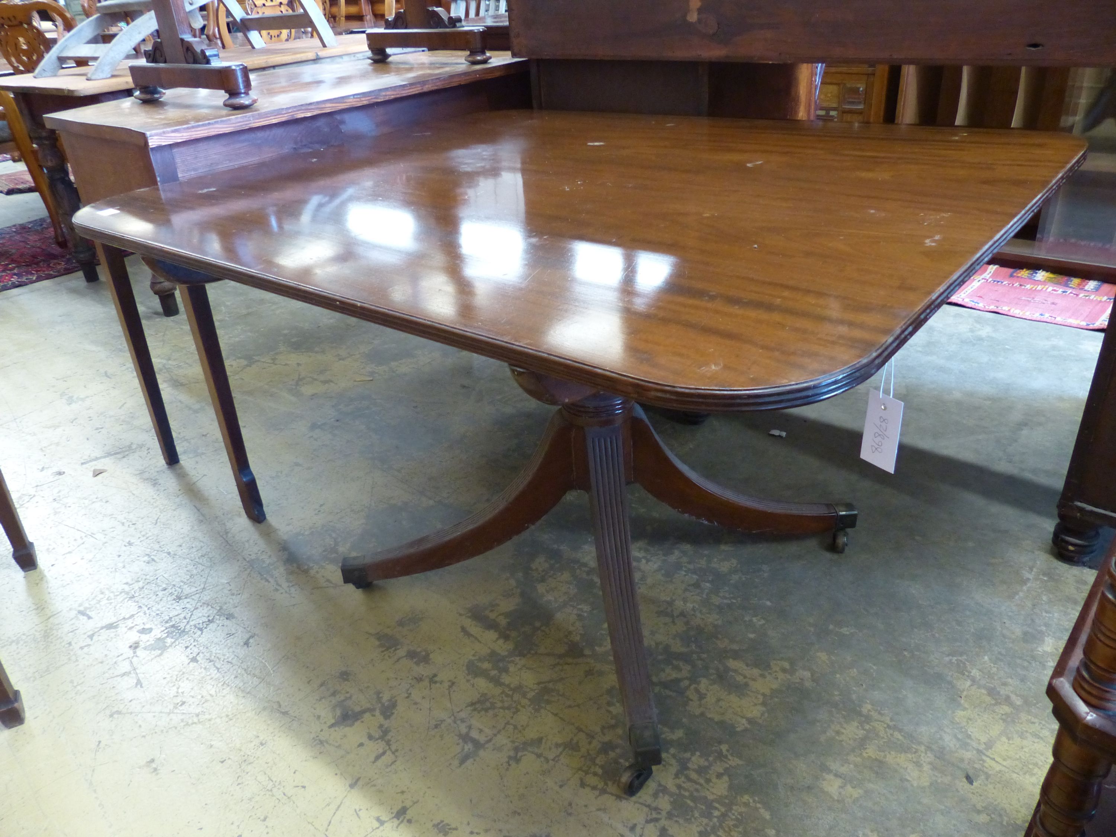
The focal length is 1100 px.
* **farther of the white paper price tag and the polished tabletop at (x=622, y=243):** the white paper price tag
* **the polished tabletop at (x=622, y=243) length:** 1.23 m
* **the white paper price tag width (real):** 0.05 m
